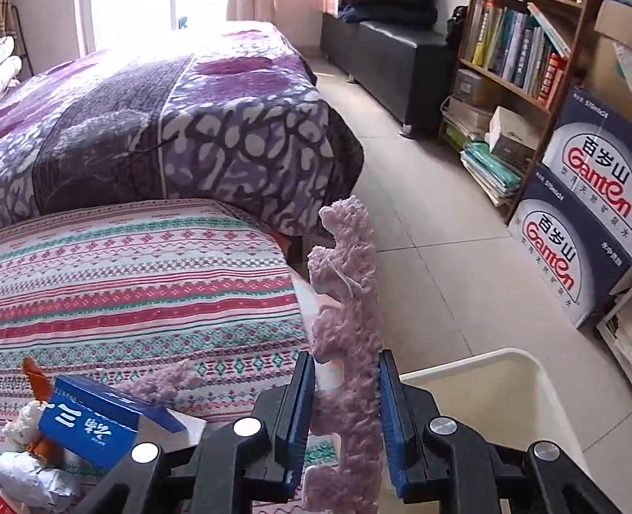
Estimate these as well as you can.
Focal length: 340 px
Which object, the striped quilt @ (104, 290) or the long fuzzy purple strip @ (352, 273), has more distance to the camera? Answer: striped quilt
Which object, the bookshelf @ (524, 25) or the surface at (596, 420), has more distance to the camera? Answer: bookshelf @ (524, 25)
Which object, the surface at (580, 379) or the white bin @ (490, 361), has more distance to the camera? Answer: surface at (580, 379)
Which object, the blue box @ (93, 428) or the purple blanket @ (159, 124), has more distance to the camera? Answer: purple blanket
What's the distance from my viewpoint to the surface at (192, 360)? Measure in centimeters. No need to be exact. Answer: 29
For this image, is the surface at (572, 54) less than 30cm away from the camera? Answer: no
